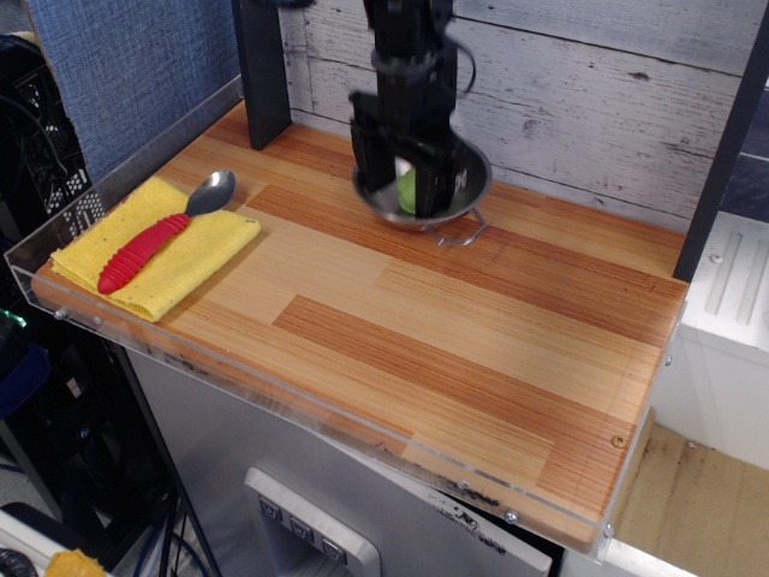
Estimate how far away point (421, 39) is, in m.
0.424
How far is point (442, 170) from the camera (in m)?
0.463
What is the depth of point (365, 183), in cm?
52.3
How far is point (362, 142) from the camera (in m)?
0.498
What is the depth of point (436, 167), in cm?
45.9
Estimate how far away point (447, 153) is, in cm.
44.9
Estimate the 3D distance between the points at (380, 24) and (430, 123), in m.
0.073
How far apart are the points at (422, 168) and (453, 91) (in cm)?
5.6
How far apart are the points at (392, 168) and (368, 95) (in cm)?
5.9
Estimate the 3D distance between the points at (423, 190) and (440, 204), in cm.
3.0
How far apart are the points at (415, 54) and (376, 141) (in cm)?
8.5
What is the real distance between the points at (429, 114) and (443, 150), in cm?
3.3
